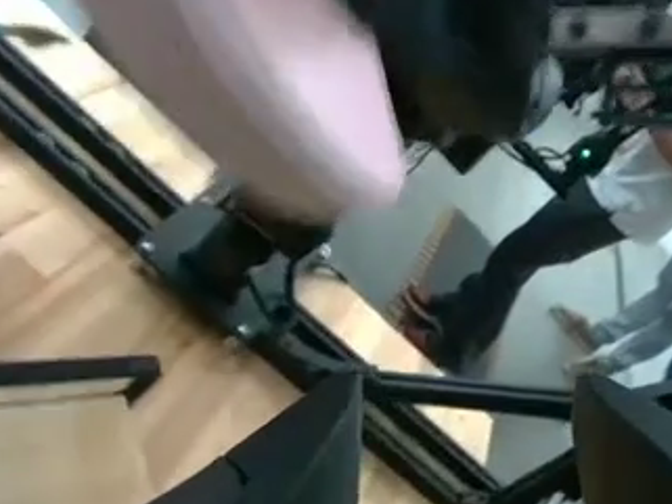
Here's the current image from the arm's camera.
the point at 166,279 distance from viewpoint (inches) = 24
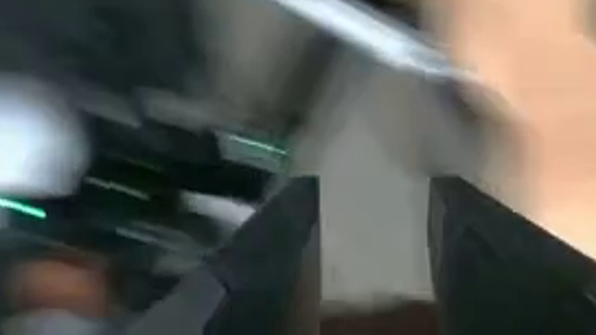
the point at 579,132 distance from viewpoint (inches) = 9
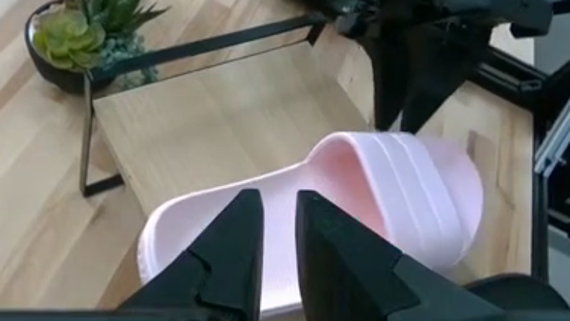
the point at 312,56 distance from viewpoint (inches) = 17
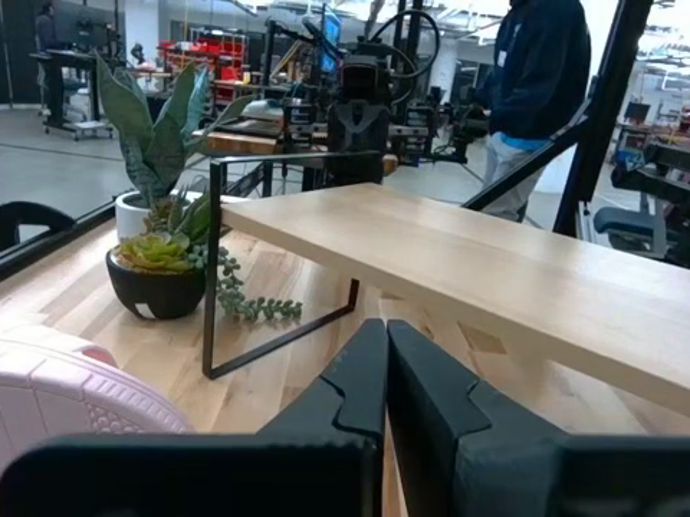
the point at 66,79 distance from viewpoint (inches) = 160
